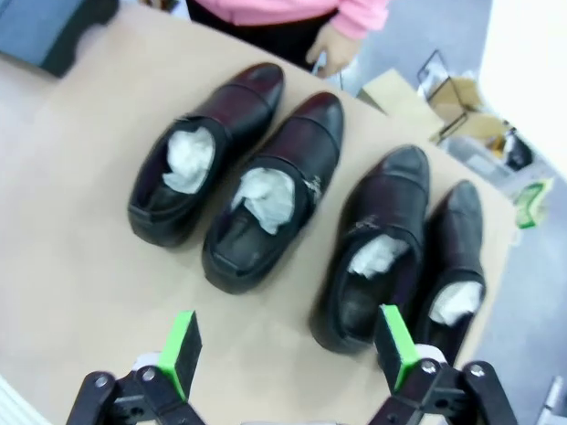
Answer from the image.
d(the spot at (493, 110), the shoes @ (306, 146)): 40.4 cm
viewer distance to the spot at (488, 251): 41.0 cm
the spot at (493, 110) depth value: 49.8 cm
